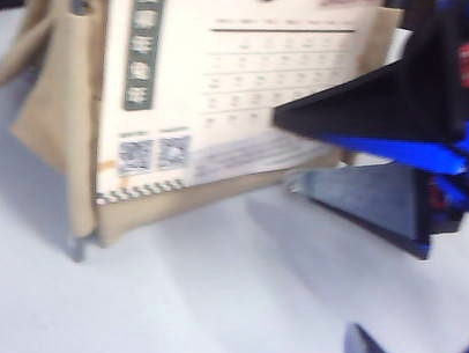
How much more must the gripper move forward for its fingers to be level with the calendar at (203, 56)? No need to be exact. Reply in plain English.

Moving straight along its axis, the tool tip reaches the level of the calendar after 17 centimeters.

